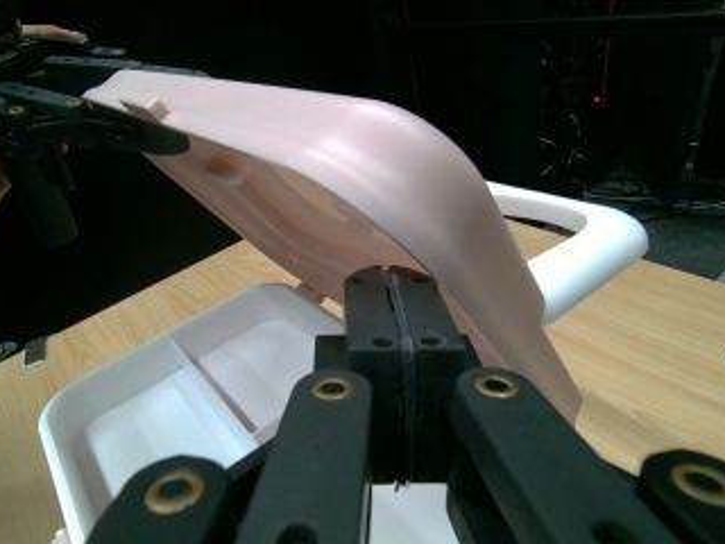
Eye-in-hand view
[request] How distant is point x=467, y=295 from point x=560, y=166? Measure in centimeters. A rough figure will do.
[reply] I'd say 197cm.
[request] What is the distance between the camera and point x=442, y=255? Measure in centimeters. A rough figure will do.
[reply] About 9cm from the camera.
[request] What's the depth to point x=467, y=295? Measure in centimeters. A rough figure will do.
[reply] Roughly 10cm from the viewpoint.
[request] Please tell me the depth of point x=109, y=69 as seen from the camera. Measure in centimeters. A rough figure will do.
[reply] Point x=109, y=69 sits about 24cm away.
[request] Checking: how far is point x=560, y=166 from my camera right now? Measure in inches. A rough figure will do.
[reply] It's about 74in away.
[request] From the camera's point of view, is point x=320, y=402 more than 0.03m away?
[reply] yep
